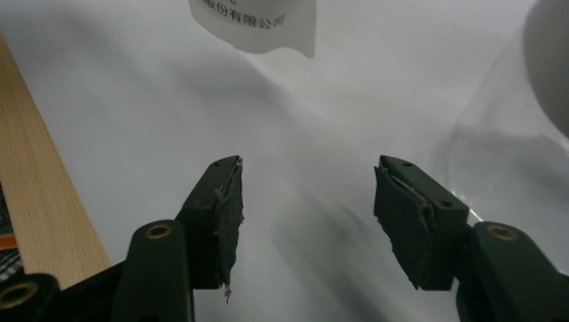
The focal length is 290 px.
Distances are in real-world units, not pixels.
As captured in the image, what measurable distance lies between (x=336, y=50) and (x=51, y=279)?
0.18 metres

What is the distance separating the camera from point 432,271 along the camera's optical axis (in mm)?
72

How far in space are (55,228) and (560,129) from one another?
0.26 meters

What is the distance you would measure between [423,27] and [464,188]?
0.12 meters

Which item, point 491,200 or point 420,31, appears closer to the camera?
point 491,200

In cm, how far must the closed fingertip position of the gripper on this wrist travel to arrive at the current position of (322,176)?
2.9

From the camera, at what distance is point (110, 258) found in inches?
4.93

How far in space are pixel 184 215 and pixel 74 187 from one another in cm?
11.7

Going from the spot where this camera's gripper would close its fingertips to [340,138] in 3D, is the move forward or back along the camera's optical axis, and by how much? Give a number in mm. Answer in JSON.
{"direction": "forward", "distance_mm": 39}

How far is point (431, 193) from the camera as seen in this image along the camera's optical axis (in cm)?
7.5

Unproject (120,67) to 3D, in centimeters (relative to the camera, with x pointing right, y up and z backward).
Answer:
(-10.8, 6.2, -19.2)

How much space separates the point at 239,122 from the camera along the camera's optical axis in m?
0.16

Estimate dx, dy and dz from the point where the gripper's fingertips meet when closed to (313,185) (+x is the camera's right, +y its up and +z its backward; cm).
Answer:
(0.5, -0.3, -2.5)

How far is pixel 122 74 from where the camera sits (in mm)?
188

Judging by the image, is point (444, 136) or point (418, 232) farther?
point (444, 136)

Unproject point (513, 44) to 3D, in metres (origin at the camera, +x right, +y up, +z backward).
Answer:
(0.144, 0.073, -0.181)

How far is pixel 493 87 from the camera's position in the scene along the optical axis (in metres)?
0.16

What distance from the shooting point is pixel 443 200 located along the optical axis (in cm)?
7.2

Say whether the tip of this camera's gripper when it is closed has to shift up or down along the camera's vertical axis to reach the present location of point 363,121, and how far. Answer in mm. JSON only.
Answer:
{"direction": "up", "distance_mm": 30}

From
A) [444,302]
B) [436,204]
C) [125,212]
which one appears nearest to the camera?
[436,204]

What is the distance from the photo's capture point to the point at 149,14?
0.23 meters

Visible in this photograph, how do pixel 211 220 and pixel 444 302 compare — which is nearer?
pixel 211 220

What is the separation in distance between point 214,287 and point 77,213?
4.36 inches

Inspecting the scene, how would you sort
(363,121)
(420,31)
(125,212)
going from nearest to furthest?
(125,212)
(363,121)
(420,31)

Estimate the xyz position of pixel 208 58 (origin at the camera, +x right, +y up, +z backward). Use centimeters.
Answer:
(-4.9, 6.8, -19.2)

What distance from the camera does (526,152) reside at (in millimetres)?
138

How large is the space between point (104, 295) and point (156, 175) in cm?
9.3
